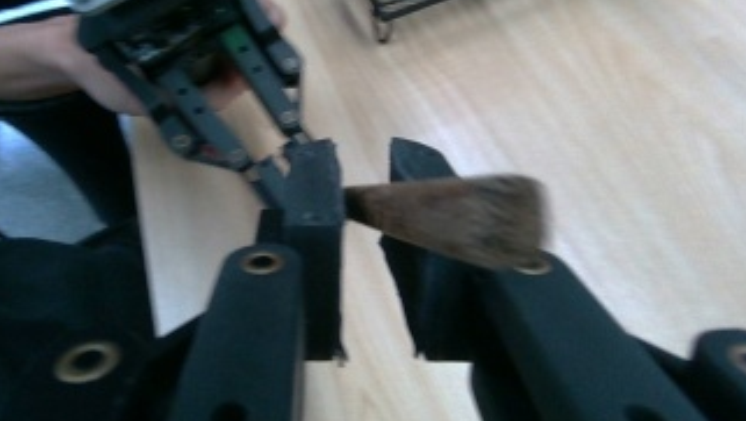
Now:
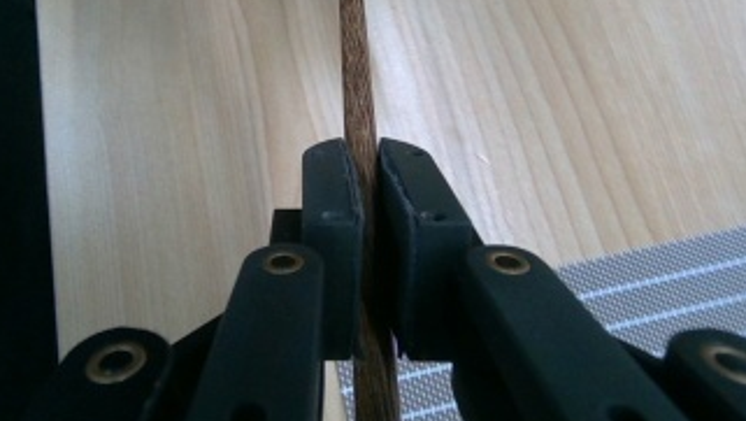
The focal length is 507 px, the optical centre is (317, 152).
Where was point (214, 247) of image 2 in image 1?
out of view
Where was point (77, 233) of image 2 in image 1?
out of view
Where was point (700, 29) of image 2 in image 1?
[677, 202]
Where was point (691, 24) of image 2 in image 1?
[668, 199]
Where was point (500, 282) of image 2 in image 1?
on the gripper
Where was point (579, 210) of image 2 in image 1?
hidden
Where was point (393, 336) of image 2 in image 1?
on the gripper
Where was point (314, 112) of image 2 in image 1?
[364, 338]
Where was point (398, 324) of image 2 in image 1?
on the gripper
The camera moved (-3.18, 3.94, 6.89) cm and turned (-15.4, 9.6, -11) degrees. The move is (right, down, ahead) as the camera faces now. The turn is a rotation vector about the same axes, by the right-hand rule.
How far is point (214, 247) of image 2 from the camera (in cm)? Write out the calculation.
In image 1: out of view, so can't triangulate
Estimated depth: about 19.3 cm
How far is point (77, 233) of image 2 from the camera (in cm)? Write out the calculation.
In image 1: out of view, so can't triangulate
Estimated depth: about 19.2 cm
